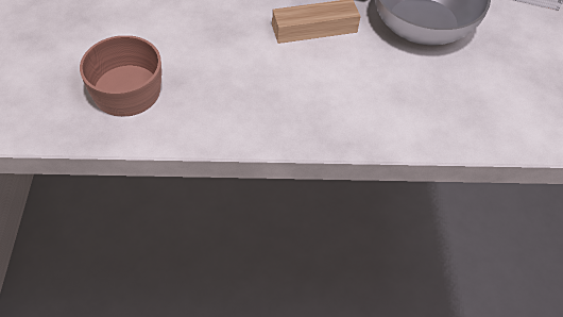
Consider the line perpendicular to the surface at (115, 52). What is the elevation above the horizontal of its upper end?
7 deg
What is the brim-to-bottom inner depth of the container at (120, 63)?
35 mm
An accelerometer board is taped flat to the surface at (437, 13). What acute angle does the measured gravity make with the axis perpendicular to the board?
0 deg
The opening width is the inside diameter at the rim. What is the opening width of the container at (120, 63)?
70 mm
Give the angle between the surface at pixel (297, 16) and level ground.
0 deg
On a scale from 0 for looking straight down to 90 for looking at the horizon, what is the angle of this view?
36 deg
